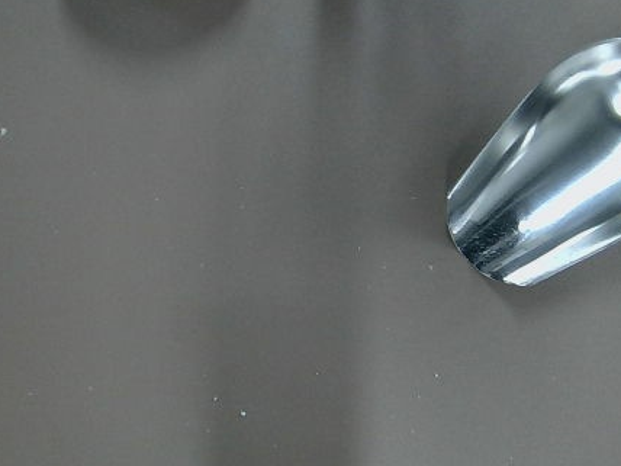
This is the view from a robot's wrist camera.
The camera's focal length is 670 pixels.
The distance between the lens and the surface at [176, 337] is forty-one centimetres.
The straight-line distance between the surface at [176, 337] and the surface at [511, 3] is twenty-nine centimetres.
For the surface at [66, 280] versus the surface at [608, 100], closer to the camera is the surface at [608, 100].
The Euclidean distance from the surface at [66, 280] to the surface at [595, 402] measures thirty-three centimetres.
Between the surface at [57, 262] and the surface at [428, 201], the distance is twenty-four centimetres.
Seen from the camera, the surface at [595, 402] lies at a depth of thirty-eight centimetres.
